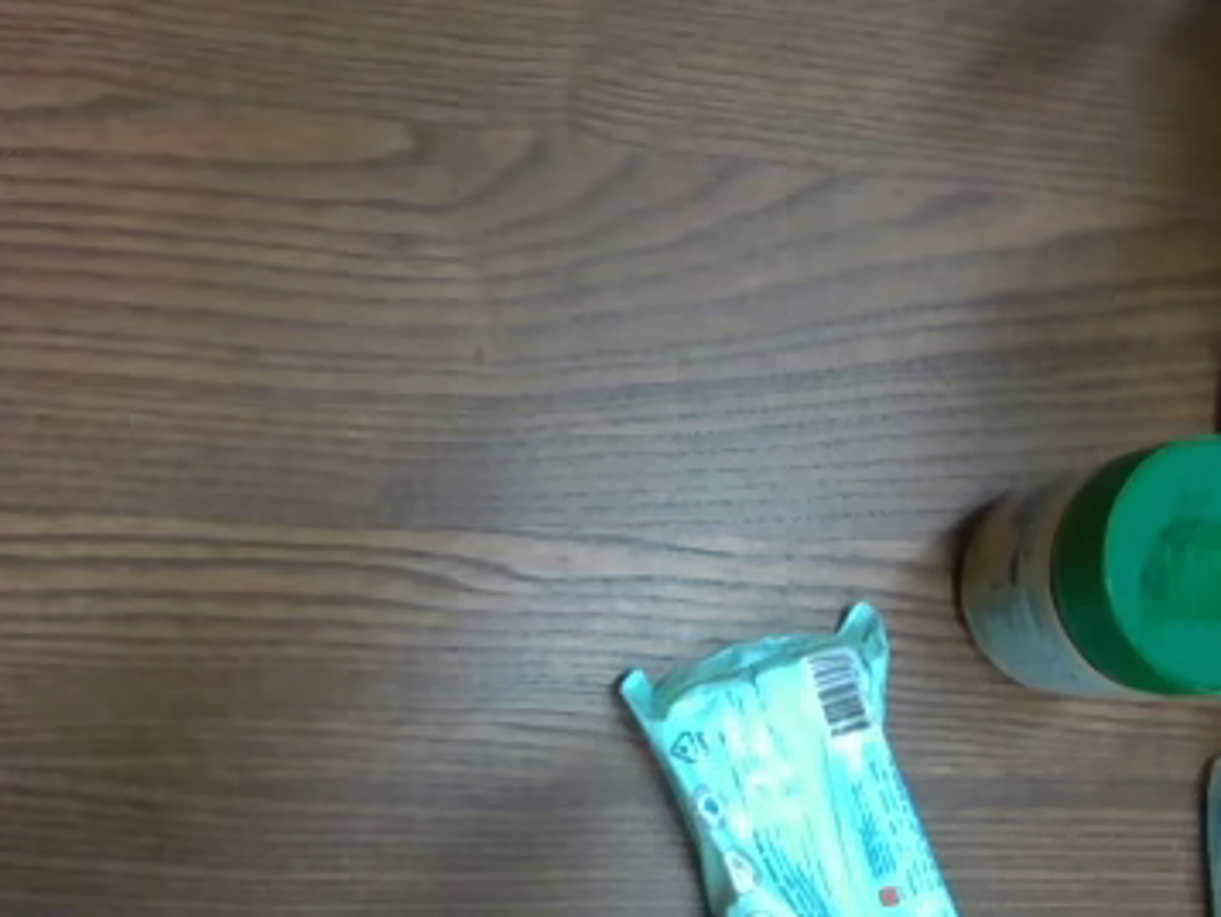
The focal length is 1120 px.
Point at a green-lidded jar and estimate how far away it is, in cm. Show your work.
Position in the image: (1144, 579)
Edges: (1145, 449), (1145, 692)
Span in the image = 692 − 449 = 243 px
Physical span ≈ 6.1 cm
Depth = focal length × physical span ÷ span in the image = 1120 × 6.1 ÷ 243 = 28.1 cm
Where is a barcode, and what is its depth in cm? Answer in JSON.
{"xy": [832, 665], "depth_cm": 32.2}
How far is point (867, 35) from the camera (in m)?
0.362
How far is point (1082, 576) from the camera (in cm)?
27.9
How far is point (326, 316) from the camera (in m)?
0.323
